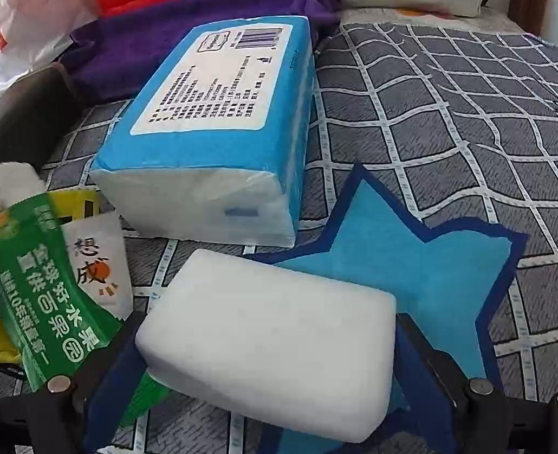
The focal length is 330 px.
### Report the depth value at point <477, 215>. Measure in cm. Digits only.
14.4

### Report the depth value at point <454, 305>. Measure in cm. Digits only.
12.6

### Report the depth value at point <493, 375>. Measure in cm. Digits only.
10.7

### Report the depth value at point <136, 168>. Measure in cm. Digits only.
12.7

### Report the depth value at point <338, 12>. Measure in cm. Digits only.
34.9

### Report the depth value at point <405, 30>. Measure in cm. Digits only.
30.2

